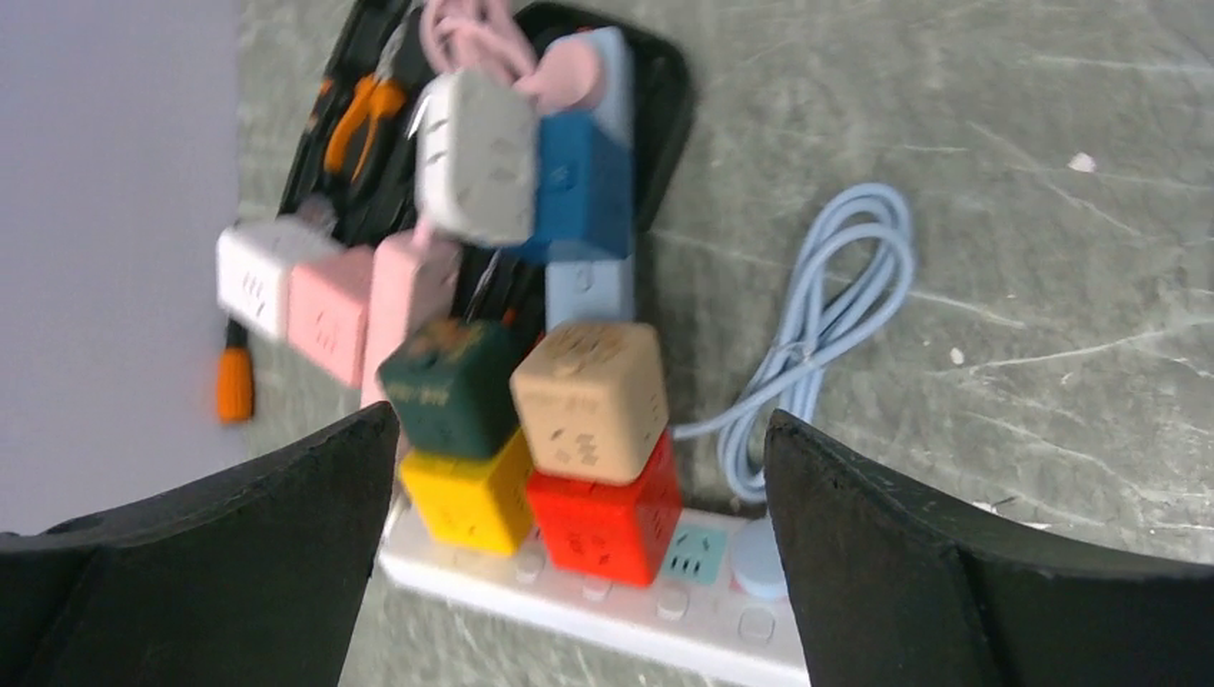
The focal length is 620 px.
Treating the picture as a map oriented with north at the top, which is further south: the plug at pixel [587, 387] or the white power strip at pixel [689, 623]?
the white power strip
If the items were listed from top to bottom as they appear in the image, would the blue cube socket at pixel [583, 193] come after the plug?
no
